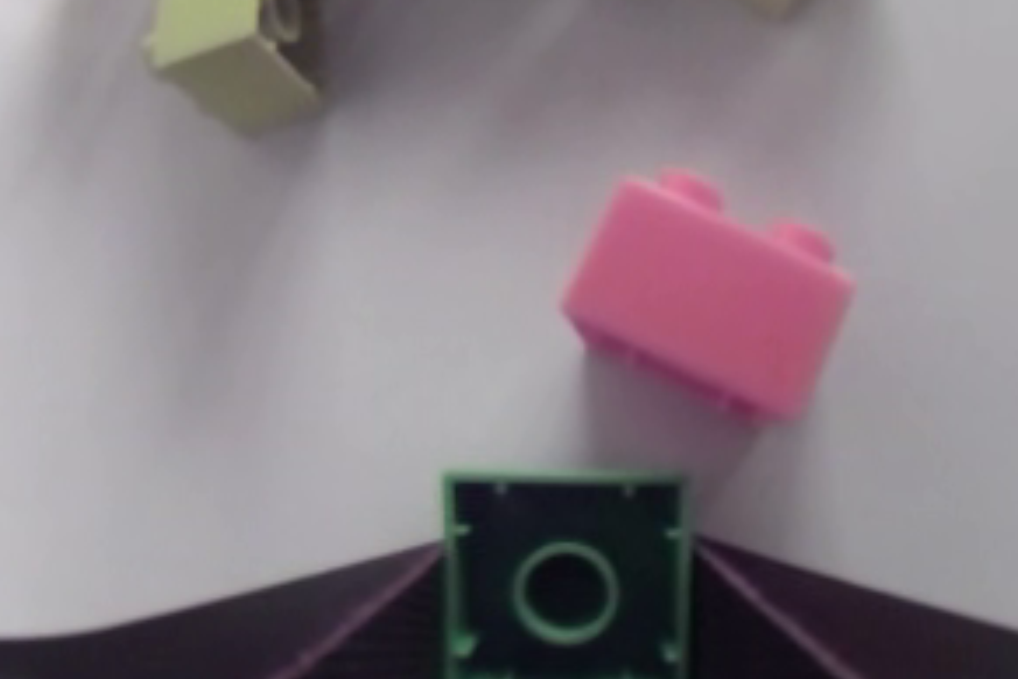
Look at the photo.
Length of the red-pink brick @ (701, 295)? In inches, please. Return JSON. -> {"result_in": 1.2}
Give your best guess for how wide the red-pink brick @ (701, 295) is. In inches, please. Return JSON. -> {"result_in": 0.8}
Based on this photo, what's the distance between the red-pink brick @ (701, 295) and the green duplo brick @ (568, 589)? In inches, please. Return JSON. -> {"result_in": 1.6}
